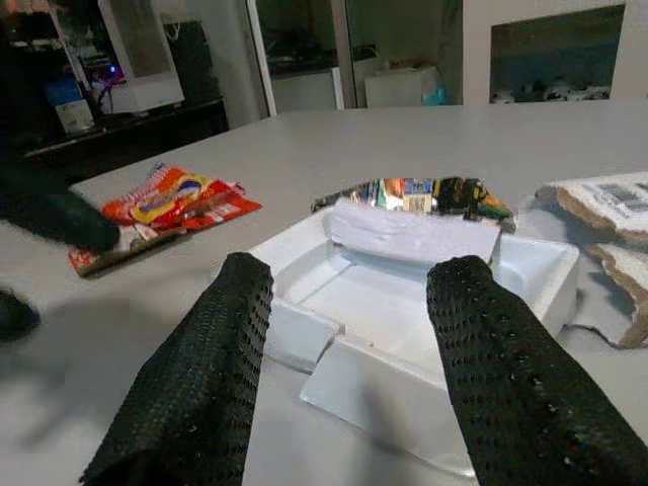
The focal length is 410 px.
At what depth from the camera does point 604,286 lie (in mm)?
188

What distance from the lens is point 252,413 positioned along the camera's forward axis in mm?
77

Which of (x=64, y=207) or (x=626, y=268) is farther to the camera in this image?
(x=626, y=268)

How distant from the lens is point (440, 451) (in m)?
0.13

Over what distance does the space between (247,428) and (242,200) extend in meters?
0.33

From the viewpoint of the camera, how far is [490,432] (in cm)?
6.9

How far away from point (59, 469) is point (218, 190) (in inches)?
10.71

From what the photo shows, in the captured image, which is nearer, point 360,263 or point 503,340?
point 503,340

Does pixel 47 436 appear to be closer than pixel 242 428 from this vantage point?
No

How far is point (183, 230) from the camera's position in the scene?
1.126 ft

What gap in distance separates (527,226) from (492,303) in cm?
18.5

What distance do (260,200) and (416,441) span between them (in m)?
0.29

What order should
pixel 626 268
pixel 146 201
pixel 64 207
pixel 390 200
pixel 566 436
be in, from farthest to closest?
pixel 146 201 > pixel 390 200 > pixel 626 268 > pixel 64 207 > pixel 566 436

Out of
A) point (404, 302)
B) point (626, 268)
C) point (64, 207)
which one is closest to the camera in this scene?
point (64, 207)

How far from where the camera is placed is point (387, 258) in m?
0.23

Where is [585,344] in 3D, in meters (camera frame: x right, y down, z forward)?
(0.108, 0.043, 0.165)

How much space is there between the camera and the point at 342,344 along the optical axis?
14.6 centimetres

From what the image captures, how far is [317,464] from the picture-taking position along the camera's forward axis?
0.14 meters

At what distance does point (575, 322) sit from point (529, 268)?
3.0 cm

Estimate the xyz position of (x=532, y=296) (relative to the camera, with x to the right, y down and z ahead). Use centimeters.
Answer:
(8.5, 2.3, 16.3)

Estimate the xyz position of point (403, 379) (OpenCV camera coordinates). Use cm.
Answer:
(2.6, 4.5, 13.2)

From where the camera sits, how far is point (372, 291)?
8.77 inches

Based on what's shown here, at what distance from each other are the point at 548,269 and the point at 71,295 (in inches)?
11.65
